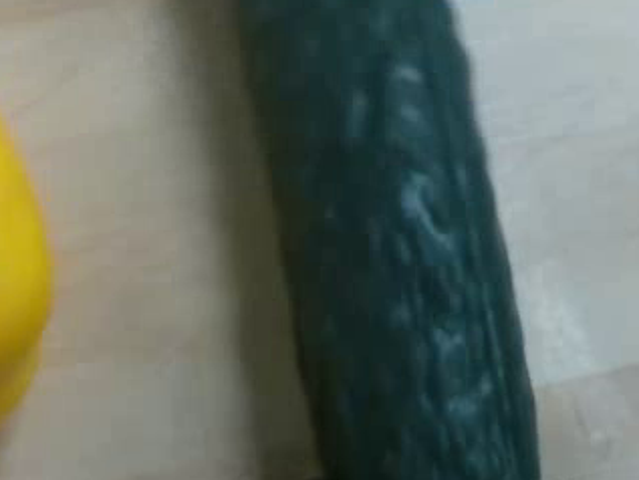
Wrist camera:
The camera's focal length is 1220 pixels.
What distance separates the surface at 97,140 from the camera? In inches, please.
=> The camera is 9.4in from the surface at 97,140.
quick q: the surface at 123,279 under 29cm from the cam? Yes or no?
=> yes
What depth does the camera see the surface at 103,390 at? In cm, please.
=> The camera is 22.2cm from the surface at 103,390.
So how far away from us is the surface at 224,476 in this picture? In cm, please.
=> It's 21.9cm away.
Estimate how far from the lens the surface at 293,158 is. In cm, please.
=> Estimated at 18.6cm.
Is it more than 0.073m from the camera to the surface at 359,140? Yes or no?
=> yes
